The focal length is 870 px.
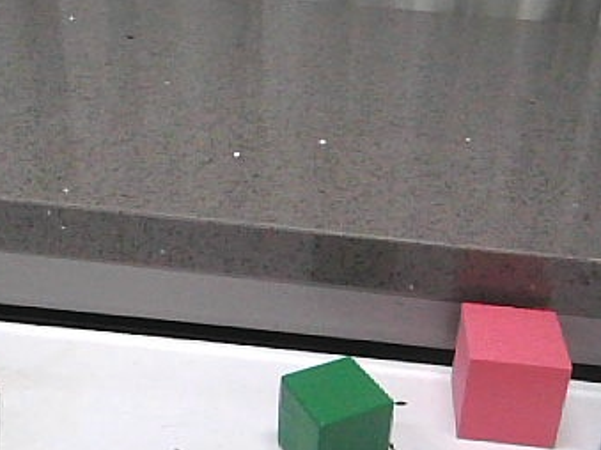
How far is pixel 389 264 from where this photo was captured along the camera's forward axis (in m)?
0.57

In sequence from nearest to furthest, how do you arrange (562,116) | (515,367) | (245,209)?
1. (515,367)
2. (245,209)
3. (562,116)

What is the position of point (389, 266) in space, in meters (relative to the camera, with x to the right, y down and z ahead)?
(0.058, 0.027, 0.571)

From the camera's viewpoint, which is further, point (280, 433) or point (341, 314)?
point (341, 314)

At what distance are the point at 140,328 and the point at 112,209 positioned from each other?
9.7 cm

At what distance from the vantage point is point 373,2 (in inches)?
45.67

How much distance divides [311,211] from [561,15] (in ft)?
2.29

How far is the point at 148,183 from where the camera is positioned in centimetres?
61.5

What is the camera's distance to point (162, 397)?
0.56m

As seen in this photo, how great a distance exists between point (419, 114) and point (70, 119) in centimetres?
30.0

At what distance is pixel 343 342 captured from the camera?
611mm

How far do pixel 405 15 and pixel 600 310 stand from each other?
2.043 ft

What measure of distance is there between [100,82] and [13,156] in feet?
0.58

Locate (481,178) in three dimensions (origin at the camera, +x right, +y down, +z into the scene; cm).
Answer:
(13.7, -3.6, 65.4)

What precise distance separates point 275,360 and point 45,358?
0.15m

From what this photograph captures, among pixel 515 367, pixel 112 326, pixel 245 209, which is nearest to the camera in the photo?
pixel 515 367

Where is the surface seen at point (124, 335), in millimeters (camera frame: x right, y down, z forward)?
(-123, 77, 615)

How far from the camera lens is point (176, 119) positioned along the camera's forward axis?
72.8 centimetres

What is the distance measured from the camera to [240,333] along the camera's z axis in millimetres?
618

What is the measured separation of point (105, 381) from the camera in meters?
0.57

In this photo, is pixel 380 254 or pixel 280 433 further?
pixel 380 254

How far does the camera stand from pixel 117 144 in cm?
67.2

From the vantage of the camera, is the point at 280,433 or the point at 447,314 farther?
the point at 447,314
